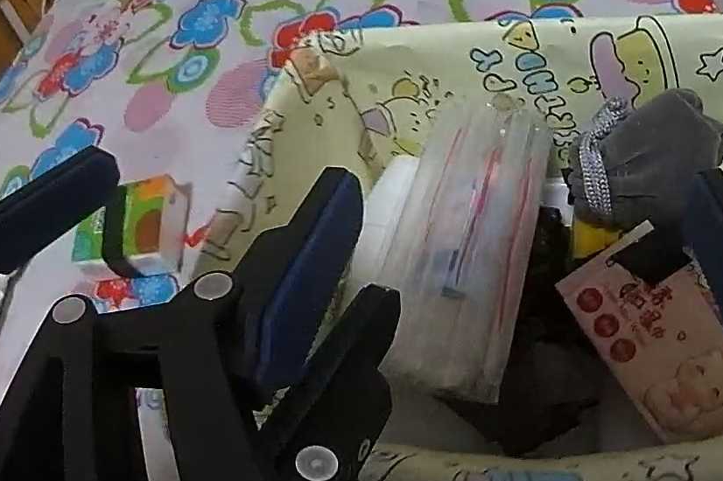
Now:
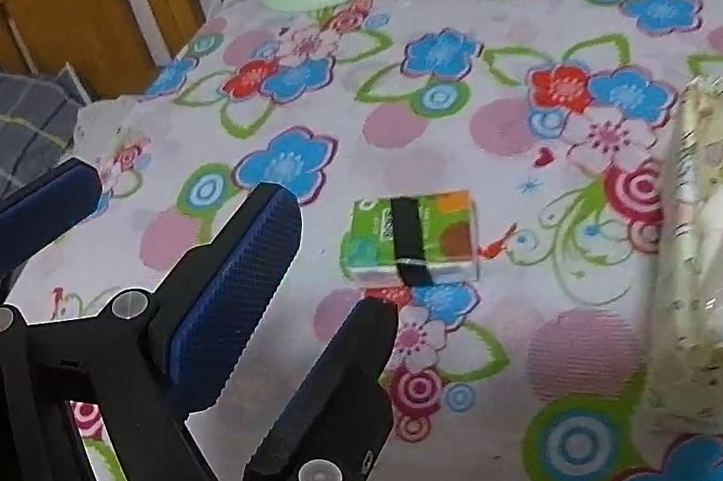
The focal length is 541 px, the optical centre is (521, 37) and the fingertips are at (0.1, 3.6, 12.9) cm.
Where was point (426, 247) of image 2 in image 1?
[124, 238]
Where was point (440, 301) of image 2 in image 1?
[150, 293]
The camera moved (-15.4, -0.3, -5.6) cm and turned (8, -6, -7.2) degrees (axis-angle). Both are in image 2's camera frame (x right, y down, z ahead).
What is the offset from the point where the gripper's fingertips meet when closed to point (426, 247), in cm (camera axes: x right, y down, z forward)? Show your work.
Match in image 1: (124, 238)
Lens distortion: too large to triangulate
Depth by eye ≈ 28.2 cm
Right of the camera ≈ -5.3 cm
Down from the camera ≈ 11.7 cm
From the fingertips = (right, down, depth) - fingertips = (-5.3, 11.7, 28.2) - (0.1, 3.6, 12.9) = (-5.4, 8.1, 15.3) cm
Is that point where the fingertips would close? no
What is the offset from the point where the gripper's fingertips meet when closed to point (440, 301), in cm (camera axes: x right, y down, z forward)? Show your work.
Match in image 1: (150, 293)
Lens distortion: too large to triangulate
Depth by eye ≈ 27.6 cm
Right of the camera ≈ -4.6 cm
Down from the camera ≈ 14.9 cm
From the fingertips = (right, down, depth) - fingertips = (-4.6, 14.9, 27.6) - (0.1, 3.6, 12.9) = (-4.7, 11.3, 14.7) cm
Is that point where the fingertips would close? no
